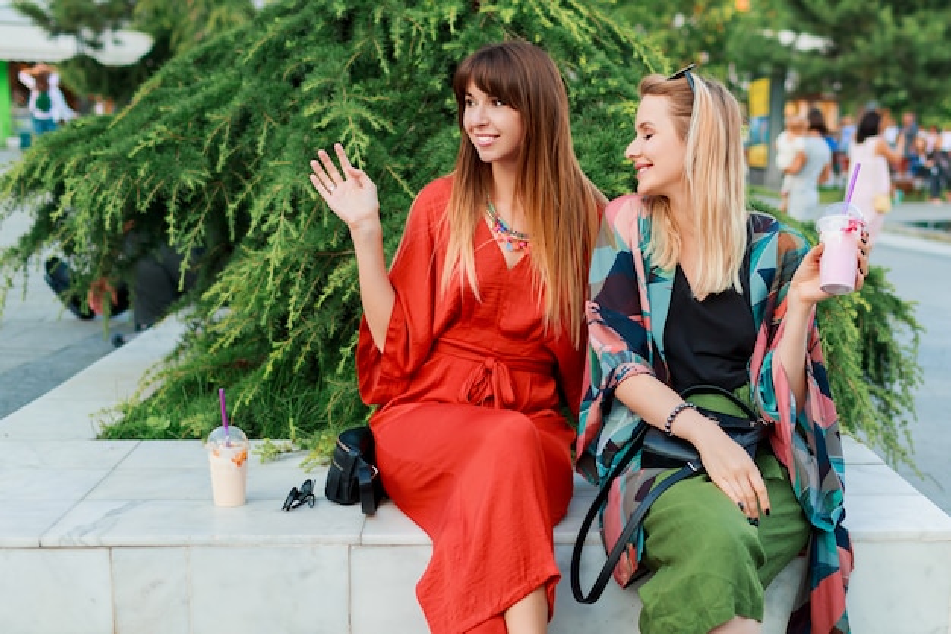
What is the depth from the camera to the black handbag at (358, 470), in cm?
309.8
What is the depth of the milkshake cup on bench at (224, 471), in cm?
311.1
